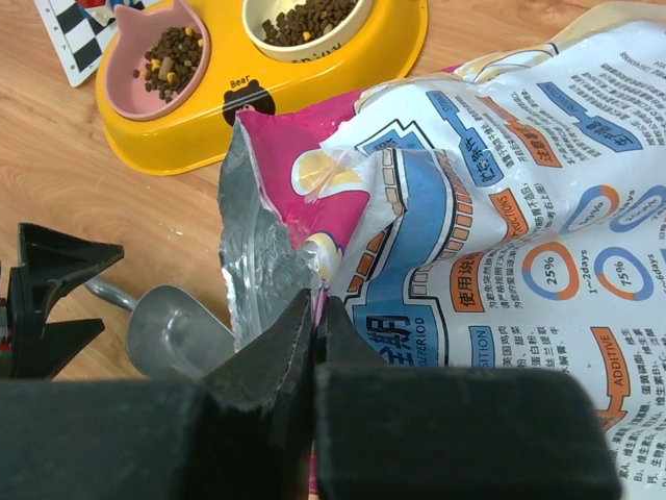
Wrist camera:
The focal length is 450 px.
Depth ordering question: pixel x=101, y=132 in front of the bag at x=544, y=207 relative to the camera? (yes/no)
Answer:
No
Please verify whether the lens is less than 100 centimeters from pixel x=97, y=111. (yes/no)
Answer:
Yes
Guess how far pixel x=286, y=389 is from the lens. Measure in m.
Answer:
Approx. 0.073 meters
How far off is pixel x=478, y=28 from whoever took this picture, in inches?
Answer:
Approx. 16.1 inches
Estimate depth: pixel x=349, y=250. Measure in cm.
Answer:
Approx. 14.6 centimeters
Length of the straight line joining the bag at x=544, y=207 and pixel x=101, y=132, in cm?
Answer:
Approx. 50.9 centimeters
